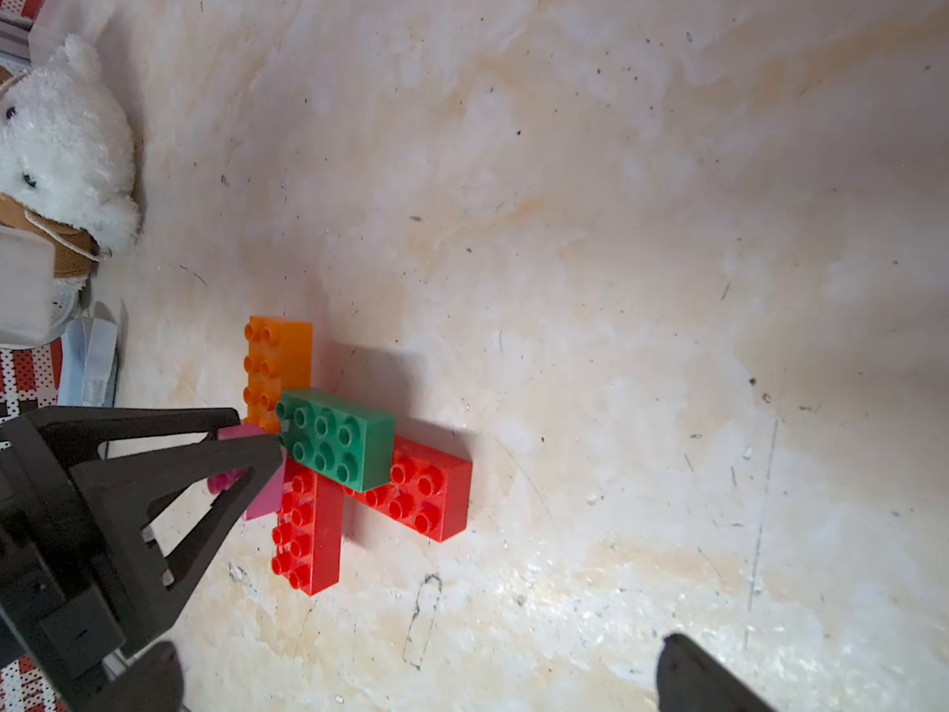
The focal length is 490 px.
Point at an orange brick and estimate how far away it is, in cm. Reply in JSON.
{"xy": [278, 361], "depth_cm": 24.9}
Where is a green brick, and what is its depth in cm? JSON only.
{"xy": [335, 433], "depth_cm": 22.0}
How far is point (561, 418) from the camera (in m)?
0.19
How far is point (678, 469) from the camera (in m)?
0.17
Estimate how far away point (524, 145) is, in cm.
19.1
